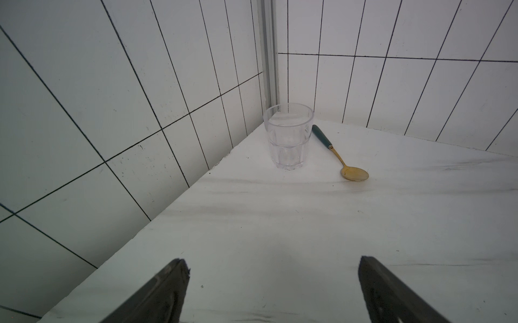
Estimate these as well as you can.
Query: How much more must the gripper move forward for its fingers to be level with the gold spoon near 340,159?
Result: ~0.233 meters
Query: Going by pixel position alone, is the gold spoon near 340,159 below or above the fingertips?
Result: above
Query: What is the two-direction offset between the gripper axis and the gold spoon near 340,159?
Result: right 0.134 meters, down 0.057 meters
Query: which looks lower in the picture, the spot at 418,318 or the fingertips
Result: the spot at 418,318
